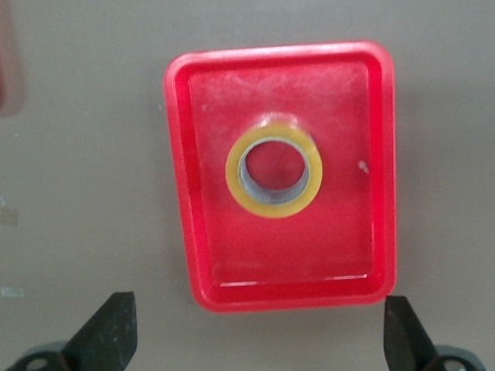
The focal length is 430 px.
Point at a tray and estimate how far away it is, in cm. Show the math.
Position in the image: (356, 225)
Edge pixels: (276, 47), (294, 307)
Apparent size = sqrt((294 - 276)^2 + (307 - 47)^2) = 261 px
True size: about 33.0 cm
Depth = focal length * true size / apparent size = 430 * 33.0 / 261 = 54.4 cm
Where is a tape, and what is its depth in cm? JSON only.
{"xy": [272, 208], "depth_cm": 50.1}
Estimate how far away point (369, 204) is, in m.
0.549
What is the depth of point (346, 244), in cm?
56.2
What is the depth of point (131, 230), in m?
0.560
